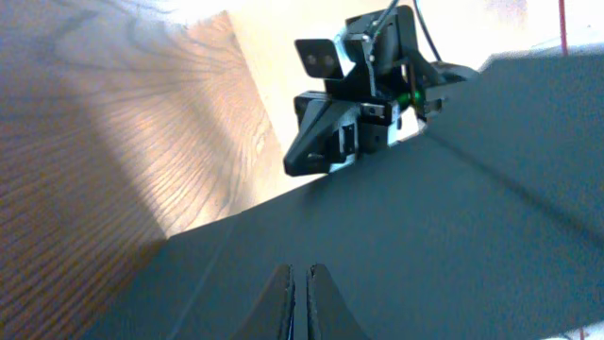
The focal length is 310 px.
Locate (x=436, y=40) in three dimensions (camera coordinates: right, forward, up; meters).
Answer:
(0.371, 0.856, 0.366)

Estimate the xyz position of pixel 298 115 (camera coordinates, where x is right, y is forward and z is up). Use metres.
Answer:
(-0.006, 0.308, 0.055)

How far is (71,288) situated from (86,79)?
0.586ft

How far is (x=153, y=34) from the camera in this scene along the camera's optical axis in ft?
1.359

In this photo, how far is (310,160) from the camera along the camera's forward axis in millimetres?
264

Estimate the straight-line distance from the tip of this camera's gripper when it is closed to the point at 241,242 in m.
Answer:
0.149

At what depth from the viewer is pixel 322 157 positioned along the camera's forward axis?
0.912 feet

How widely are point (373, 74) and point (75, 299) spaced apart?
312 millimetres

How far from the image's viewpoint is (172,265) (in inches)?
9.77

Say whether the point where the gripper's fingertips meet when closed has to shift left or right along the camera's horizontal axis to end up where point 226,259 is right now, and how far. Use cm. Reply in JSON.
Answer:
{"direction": "left", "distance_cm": 5.6}

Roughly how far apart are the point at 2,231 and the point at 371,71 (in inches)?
11.32

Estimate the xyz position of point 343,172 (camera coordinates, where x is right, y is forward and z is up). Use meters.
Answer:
(0.032, 0.254, -0.002)

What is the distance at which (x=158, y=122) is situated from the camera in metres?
0.360

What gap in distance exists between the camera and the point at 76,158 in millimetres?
237

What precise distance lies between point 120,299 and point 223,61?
56.7 cm

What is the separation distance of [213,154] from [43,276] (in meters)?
0.308

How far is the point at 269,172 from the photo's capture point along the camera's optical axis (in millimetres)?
764

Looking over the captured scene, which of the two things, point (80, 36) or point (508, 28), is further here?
point (508, 28)

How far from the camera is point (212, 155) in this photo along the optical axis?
476 millimetres

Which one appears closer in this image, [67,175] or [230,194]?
[67,175]

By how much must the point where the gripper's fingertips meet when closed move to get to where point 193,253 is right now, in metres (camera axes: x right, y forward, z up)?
(-0.090, 0.157, -0.035)

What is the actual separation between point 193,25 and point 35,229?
498 millimetres

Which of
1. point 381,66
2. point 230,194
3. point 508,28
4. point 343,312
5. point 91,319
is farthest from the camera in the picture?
point 508,28

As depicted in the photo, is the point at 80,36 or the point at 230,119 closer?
the point at 80,36

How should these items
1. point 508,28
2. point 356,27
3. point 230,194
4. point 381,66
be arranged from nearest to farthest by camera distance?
point 356,27 < point 381,66 < point 230,194 < point 508,28

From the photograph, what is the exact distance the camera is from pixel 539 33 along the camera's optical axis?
32.78 inches

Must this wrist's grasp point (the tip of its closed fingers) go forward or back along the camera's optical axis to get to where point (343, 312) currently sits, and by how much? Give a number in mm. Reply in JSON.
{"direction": "back", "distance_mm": 31}
